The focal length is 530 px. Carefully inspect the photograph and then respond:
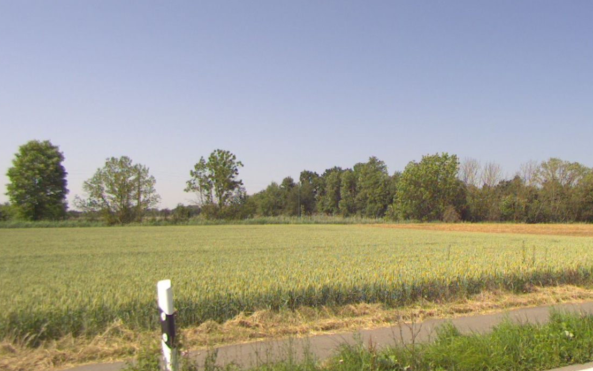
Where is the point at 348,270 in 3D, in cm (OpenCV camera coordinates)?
(114, 177, 1128)

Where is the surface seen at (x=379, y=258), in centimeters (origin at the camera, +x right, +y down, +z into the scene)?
(249, 209, 1545)

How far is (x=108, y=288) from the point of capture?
955 cm

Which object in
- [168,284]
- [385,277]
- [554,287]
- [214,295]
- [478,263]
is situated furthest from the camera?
[478,263]

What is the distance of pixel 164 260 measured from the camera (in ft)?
52.8

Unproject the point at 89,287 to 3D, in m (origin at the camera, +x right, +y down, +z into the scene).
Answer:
(-3.68, 1.76, 9.81)

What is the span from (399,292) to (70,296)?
6194mm

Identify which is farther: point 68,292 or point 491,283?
point 491,283

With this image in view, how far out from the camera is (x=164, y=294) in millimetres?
9033

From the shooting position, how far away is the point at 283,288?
32.1ft

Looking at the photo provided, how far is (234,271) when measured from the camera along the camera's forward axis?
40.1ft

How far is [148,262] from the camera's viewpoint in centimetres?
1559

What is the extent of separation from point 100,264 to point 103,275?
3.24 m

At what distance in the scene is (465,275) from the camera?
1166 centimetres

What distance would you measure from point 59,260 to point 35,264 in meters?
1.29

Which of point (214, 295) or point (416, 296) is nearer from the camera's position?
point (214, 295)

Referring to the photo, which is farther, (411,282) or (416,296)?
(411,282)

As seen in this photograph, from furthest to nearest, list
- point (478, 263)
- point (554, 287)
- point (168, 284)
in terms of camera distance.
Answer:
point (478, 263) > point (554, 287) > point (168, 284)

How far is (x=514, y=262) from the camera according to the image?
527 inches

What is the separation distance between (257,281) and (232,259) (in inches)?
244

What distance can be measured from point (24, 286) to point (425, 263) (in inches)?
348

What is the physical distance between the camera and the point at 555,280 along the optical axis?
12.6m

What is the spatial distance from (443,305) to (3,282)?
911 centimetres
